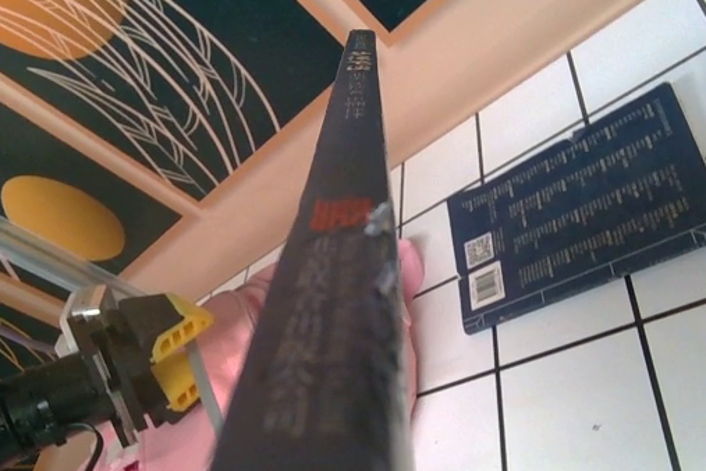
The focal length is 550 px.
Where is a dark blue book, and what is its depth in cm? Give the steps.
Pixel: (617, 199)
Opposite edges: (455, 258), (701, 157)
Apparent span = sqrt((701 - 455)**2 + (258 - 157)**2) = 266 px
Actual span ~ 18.4 cm
Distance from the camera = focal length * actual span / apparent span = 550 * 18.4 / 266 = 38.0 cm
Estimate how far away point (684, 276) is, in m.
0.325
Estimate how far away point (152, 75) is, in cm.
60.1
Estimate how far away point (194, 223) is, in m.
0.784
